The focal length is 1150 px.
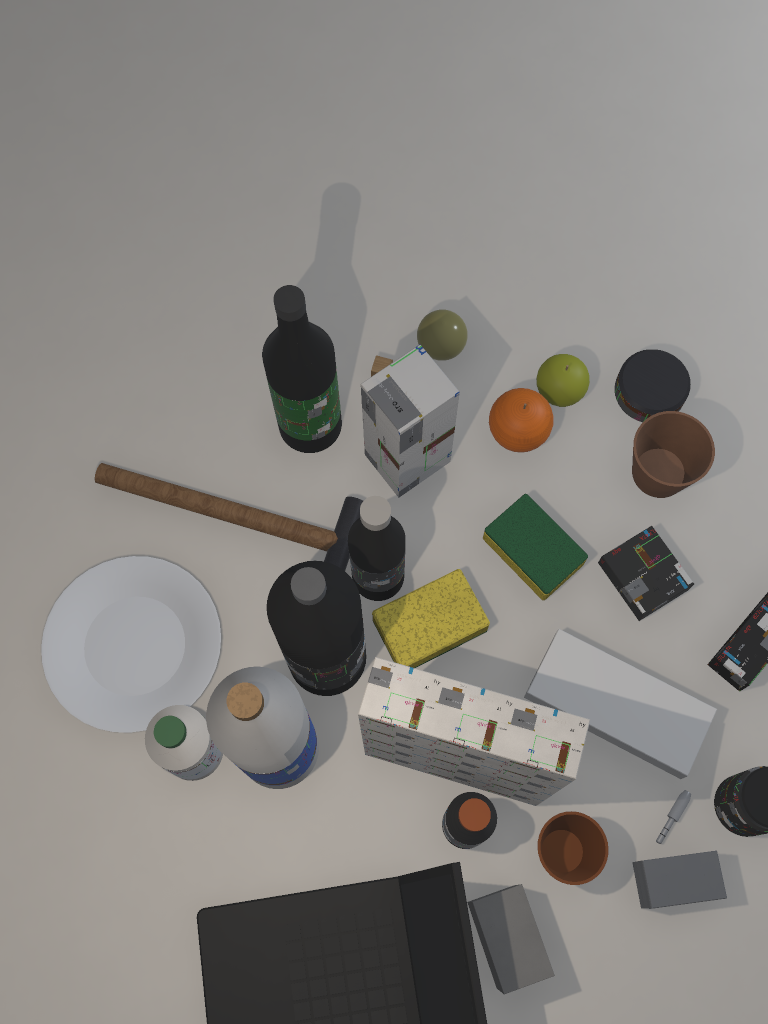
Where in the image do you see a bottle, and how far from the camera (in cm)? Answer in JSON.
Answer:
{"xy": [469, 820], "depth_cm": 108.8}

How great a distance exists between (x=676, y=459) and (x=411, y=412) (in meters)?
0.372

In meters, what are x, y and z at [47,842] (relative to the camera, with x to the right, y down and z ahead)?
(-0.358, 0.352, 1.225)

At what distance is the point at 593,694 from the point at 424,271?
56.7 cm

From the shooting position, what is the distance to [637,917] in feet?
3.927

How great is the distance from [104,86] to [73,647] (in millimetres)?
765

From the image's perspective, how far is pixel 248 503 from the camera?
1.347m

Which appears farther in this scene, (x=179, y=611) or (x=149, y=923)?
(x=179, y=611)

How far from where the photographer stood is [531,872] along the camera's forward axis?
3.977ft

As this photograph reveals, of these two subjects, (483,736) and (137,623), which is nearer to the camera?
(483,736)

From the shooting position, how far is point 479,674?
1.280 meters

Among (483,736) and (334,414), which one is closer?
(483,736)

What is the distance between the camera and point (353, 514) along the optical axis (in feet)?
4.311

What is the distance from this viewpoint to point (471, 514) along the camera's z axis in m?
1.341

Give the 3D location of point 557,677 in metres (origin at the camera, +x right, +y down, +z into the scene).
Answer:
(0.188, 0.179, 1.246)

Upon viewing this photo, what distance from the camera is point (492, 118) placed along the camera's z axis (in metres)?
1.518

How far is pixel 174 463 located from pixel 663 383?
1.920 ft

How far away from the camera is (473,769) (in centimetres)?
110.1
